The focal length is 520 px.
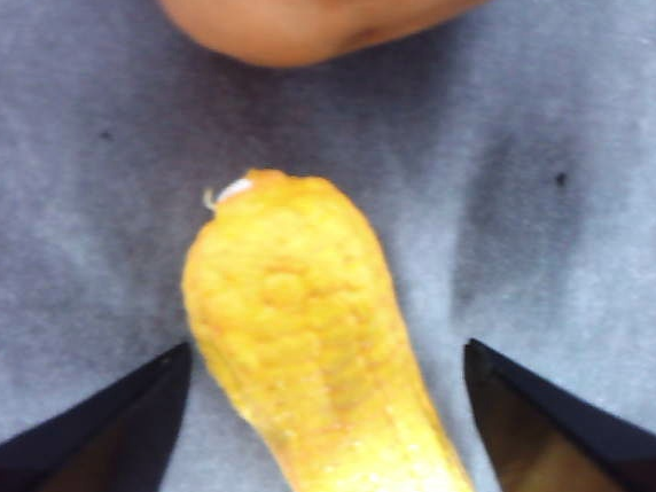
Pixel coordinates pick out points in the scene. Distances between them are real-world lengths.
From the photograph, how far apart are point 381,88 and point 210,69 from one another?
0.139 ft

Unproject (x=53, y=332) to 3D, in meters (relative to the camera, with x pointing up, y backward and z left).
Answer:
(-0.021, -0.127, 0.067)

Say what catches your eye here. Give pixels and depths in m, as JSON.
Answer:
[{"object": "yellow corn", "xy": [309, 368], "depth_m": 0.099}]

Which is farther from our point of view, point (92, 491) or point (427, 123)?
point (427, 123)

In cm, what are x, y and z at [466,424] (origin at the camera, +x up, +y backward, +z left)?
(-5.3, -15.5, -4.1)

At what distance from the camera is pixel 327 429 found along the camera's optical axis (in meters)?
0.102

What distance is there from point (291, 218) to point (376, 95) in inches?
2.13

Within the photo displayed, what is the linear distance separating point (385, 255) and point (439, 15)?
0.063 meters

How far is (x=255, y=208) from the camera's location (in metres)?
0.096

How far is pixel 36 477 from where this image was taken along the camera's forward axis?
0.071m

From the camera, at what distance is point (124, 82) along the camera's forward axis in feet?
0.398

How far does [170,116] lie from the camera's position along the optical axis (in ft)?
0.408

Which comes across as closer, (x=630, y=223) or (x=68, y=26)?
(x=68, y=26)

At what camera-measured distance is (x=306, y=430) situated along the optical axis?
102mm

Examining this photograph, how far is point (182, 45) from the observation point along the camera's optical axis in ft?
0.401

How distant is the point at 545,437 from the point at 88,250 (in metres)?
0.107

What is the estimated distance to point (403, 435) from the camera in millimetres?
106

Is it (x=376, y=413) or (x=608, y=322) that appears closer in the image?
(x=376, y=413)
